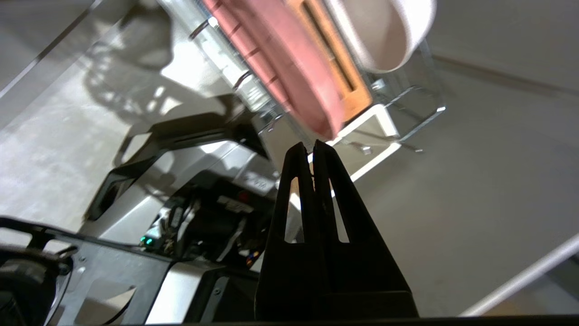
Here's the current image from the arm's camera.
I'd like to know the distance between pixel column 100, row 222 and the bowl located at column 385, row 35.
Answer:
29.2 inches
I'd like to know the distance between pixel column 242, row 148 and pixel column 63, row 265.
Answer:
16.7 inches
I'd like to know the distance between pixel column 461, row 164 and pixel column 401, row 198.
Answer:
3.4 inches
